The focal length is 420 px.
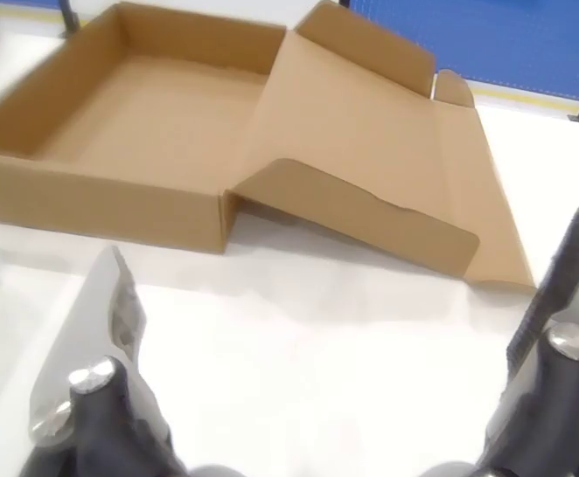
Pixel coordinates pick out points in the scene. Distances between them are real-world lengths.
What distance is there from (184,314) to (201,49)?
0.38 m

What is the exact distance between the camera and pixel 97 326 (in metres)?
0.10

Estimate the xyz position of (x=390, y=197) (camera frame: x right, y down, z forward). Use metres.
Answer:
(0.085, -0.035, 0.362)

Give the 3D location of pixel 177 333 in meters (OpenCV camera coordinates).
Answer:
(-0.079, 0.066, 0.304)

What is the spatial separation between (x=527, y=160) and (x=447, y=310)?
0.890 feet

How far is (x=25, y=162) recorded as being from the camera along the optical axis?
314mm

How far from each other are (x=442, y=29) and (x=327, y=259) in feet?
7.29

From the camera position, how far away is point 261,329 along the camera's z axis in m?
0.31

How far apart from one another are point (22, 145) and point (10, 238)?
4.05 inches

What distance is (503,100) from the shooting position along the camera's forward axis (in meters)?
2.29

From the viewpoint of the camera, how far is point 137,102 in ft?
1.62

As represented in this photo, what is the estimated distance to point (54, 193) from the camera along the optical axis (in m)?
0.33

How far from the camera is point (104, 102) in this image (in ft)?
1.60

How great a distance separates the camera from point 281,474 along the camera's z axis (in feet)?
0.81

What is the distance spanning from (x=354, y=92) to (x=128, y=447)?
1.493ft

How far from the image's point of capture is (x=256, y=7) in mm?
2231

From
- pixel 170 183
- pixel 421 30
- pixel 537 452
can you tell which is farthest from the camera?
pixel 421 30

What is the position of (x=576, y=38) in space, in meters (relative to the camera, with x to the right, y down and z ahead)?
(1.518, -1.068, 2.017)

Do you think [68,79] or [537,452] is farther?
[68,79]

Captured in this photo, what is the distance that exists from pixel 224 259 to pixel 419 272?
0.16 metres

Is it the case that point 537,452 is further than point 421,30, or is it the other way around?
point 421,30

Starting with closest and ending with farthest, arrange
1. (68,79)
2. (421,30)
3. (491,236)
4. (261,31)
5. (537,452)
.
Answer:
1. (537,452)
2. (491,236)
3. (68,79)
4. (261,31)
5. (421,30)

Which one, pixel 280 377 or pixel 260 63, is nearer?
pixel 280 377
